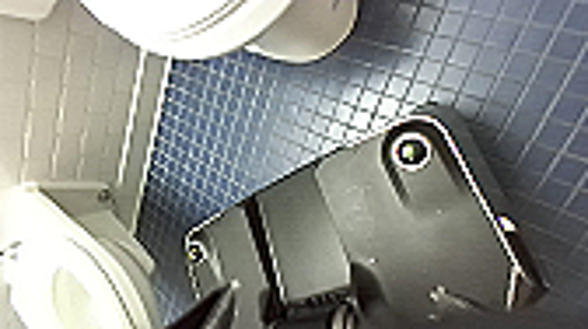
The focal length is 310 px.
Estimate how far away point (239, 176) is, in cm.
102.1
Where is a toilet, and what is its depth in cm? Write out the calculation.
Pixel: (292, 29)
Endpoints: (117, 31), (348, 31)
Size in pixels = 348 - 117 = 231 px
Real size: about 51.6 cm
Distance = focal length * real size / size in pixels = 310 * 51.6 / 231 = 69.2 cm
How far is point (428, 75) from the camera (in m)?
0.697
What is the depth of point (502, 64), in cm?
62.4
